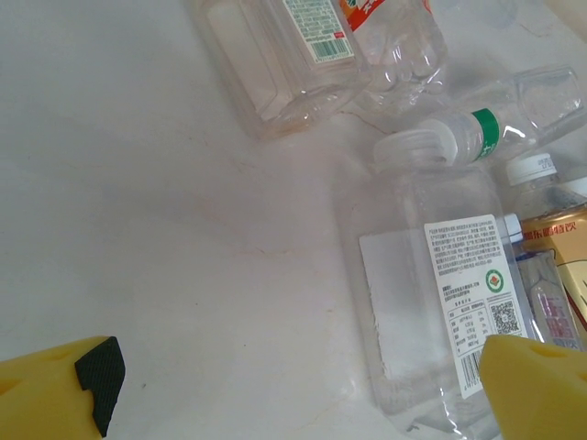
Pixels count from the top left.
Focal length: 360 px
Tell me the sideways offset of the white label seen at column 315, row 17 relative to the end effector. Give it in cm. Leave out the unit. Use signs: + is right.
0.7

If the end effector should aim straight at the green label seen at column 490, row 126, what in-plane move is needed? Give it in cm. Leave out the unit. Use signs: + is right and up.
[12.5, 2.6]

In the direction the gripper is pointing, how far off is the green label seen at column 490, row 126? Give it in cm. Leave out the unit.
16.8

Distance from the jaw tips to the white label seen at column 315, row 17 along the approach axis? Give it in cm. Leave out the unit.
12.0

